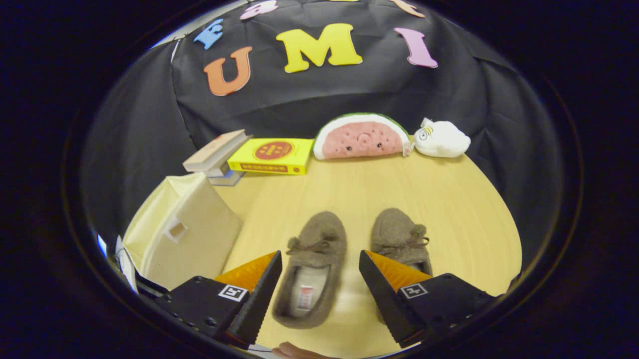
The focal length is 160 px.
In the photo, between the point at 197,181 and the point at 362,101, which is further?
the point at 362,101

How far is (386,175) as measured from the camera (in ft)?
1.32

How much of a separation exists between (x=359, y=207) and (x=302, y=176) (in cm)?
20.0

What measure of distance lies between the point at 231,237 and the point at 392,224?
317 millimetres

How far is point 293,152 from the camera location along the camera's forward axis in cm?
48.8

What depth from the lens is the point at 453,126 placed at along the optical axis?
35.4cm

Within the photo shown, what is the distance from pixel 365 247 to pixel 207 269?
30.7 cm

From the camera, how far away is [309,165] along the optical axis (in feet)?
1.62

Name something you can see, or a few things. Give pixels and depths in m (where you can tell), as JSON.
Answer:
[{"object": "cream fabric storage box", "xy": [184, 234]}, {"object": "light wooden tabletop", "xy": [449, 199], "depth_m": 0.287}]

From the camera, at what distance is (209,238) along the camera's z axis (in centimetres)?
22.8

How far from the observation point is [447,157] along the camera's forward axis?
1.288 feet

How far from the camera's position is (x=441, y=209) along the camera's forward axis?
27.5 centimetres

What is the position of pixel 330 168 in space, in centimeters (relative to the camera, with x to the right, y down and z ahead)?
(1.7, -4.6, 46.7)

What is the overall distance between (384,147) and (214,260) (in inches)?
20.89

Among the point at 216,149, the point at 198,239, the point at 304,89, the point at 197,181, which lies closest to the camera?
the point at 198,239

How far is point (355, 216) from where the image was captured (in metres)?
0.32

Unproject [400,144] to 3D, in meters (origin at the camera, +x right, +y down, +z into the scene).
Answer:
(0.227, -0.128, 0.430)

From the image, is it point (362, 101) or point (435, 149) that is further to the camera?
point (362, 101)
